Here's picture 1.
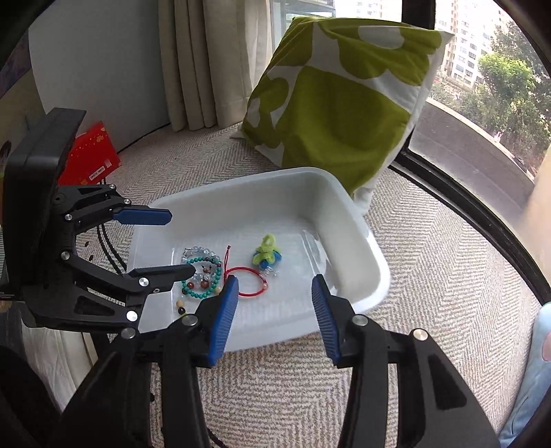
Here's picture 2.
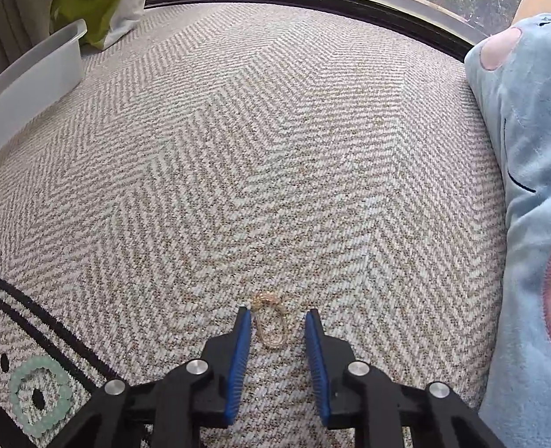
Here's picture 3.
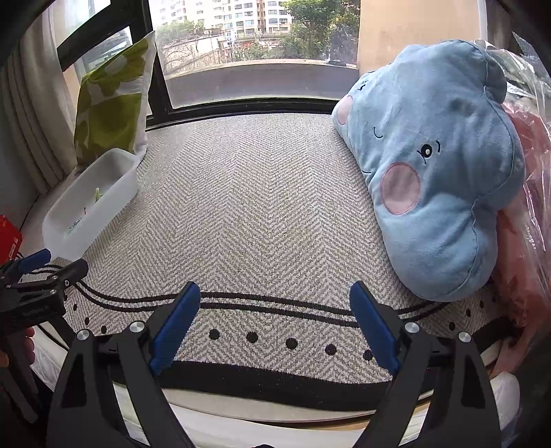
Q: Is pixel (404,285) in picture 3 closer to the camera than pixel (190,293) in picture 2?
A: no
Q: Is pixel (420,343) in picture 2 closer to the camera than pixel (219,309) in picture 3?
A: yes
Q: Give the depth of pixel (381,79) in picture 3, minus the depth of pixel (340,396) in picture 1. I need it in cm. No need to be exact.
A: 9cm
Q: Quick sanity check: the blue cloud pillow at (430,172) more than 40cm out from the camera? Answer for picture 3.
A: no
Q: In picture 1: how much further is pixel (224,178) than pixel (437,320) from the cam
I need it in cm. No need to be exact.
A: approximately 19cm
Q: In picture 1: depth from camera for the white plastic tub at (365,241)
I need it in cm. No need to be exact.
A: approximately 22cm
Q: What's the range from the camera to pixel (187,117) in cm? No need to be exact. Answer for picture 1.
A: approximately 52cm
